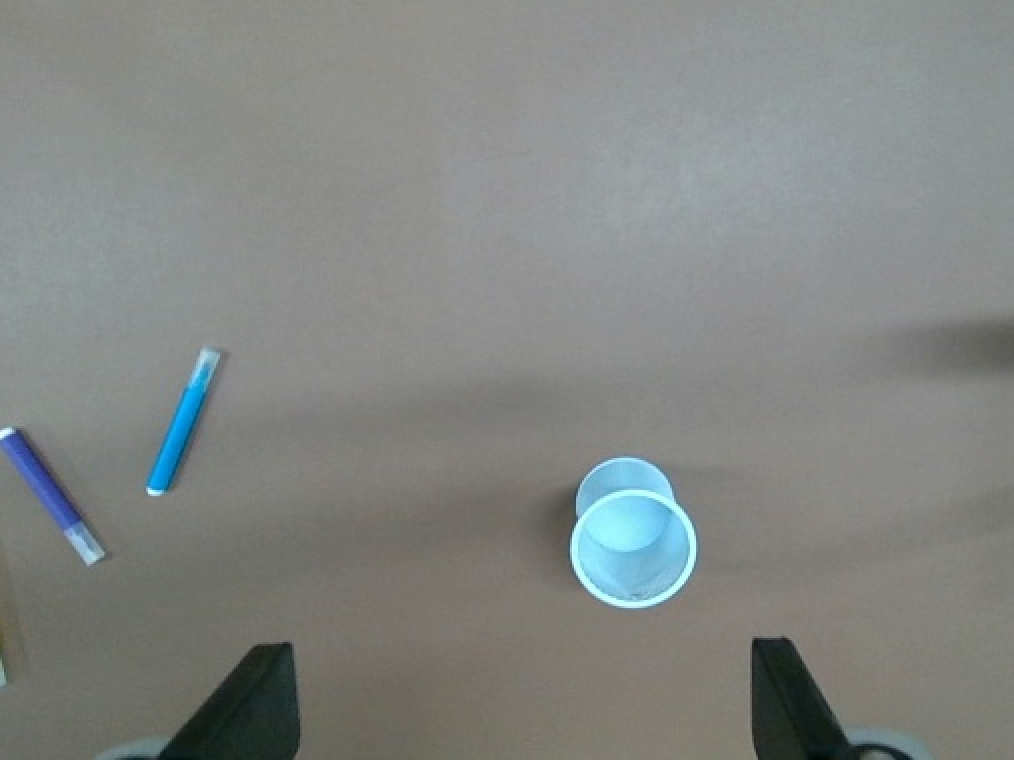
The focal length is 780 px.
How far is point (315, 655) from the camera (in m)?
0.671
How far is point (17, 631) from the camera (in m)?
0.672
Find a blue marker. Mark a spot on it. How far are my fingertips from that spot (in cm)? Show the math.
Where the fingertips would meet: at (525, 655), depth ≈ 16.4 cm
Blue marker: at (197, 391), depth ≈ 63.6 cm
Ahead = object depth - fingertip depth = 63.6 - 16.4 = 47.2 cm
Right of the fingertips ≈ -30.3 cm
Down from the fingertips ≈ -4.5 cm
Total distance = sqrt(ahead^2 + right^2 + down^2) = sqrt(47.2^2 + (-30.3)^2 + (-4.5)^2) = 56.3 cm
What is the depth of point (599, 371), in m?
0.635
